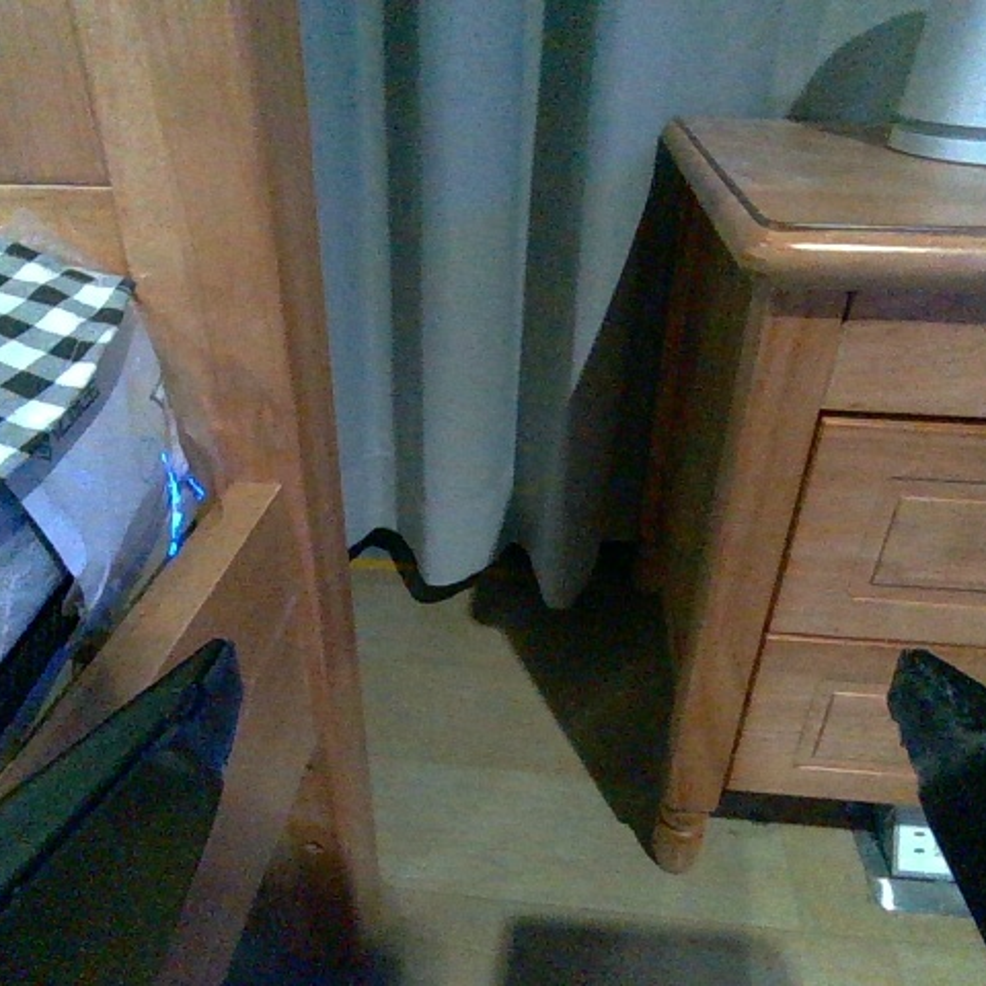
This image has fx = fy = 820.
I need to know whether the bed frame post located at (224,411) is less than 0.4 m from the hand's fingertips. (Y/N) Y.
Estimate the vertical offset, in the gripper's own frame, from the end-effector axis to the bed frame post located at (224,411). Down by 67 mm.
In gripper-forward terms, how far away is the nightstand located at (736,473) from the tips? Roughly 300 mm.
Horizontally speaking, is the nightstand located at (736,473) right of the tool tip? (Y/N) Y.
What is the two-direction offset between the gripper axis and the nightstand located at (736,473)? Right by 121 mm, then down by 130 mm.
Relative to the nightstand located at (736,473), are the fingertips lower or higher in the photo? Lower.
